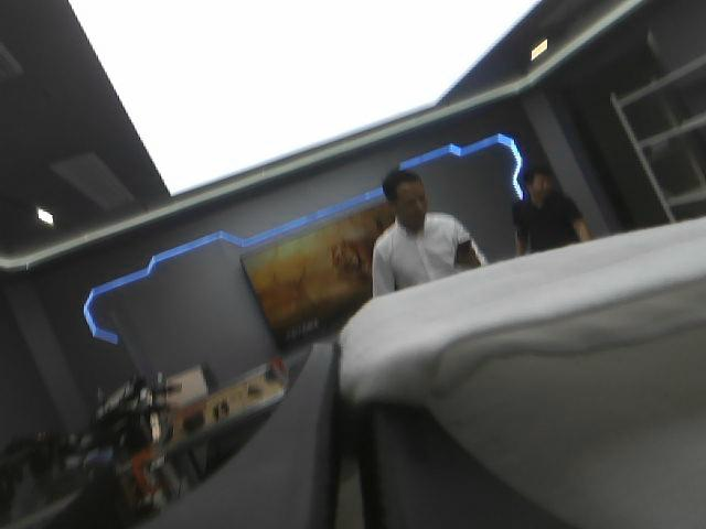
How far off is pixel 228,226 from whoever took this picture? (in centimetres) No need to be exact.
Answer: 389 cm
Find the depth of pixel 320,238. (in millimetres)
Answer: 3907 mm
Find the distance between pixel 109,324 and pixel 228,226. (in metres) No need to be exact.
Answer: 1.01 m
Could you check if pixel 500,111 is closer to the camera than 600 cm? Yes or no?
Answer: yes
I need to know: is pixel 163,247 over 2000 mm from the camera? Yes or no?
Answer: yes
